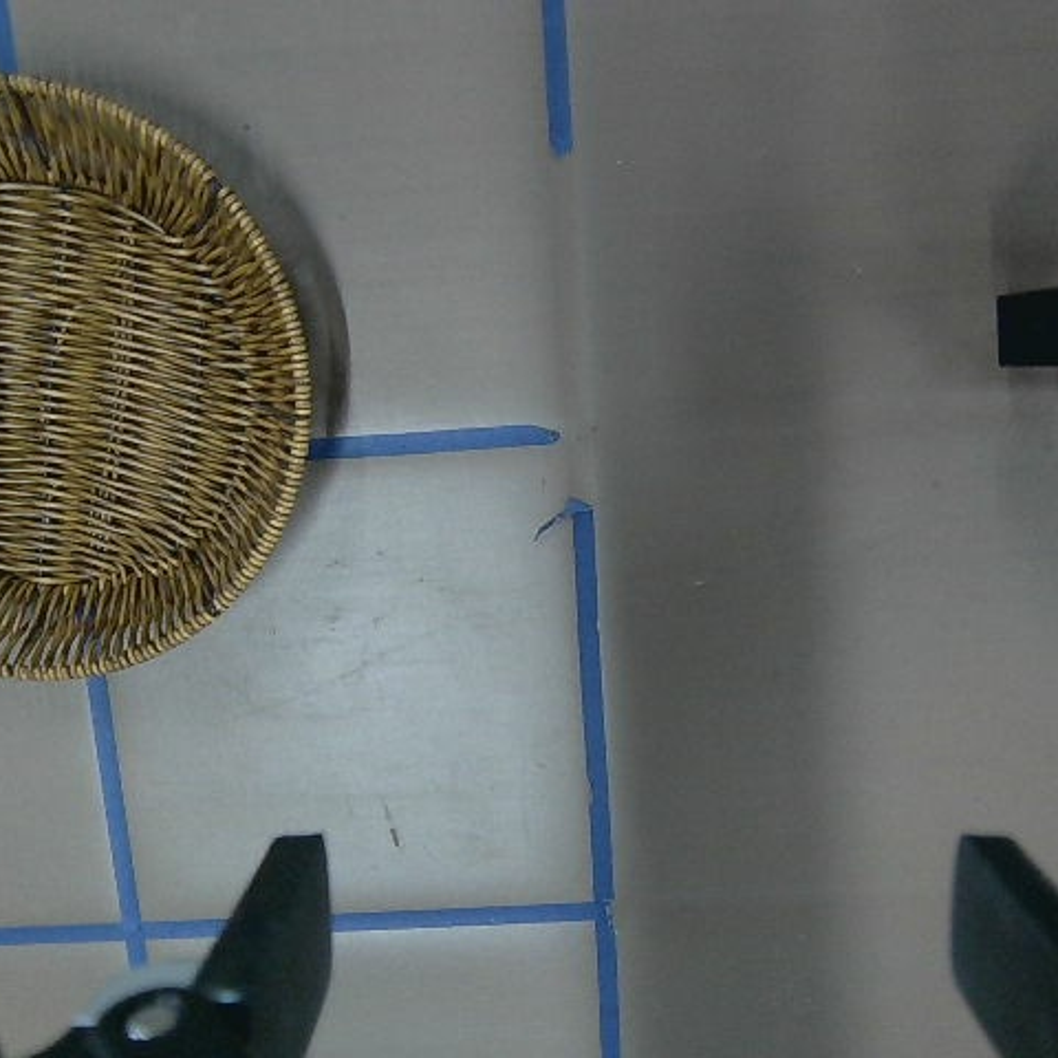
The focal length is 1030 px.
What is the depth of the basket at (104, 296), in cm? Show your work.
Physical size ~ 25.2 cm
Edges: (68, 87), (68, 677)
Size in the image = 677 - 87 = 590 px
Distance = focal length * physical size / size in the image = 1030 * 25.2 / 590 = 44.0 cm
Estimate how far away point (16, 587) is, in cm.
48.3
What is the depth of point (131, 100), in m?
0.45
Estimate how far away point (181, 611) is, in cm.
46.4
